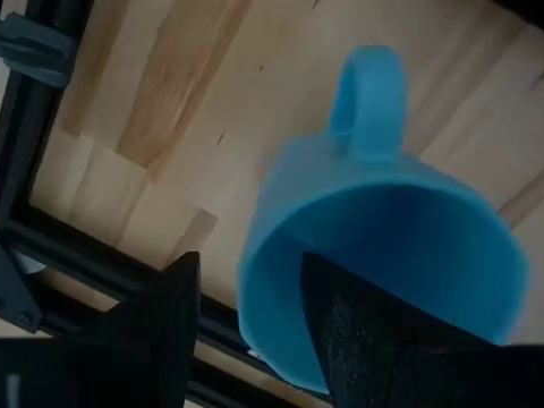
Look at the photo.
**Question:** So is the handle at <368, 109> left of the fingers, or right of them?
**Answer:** right

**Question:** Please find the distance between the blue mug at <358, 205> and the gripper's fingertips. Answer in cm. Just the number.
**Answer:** 7.0

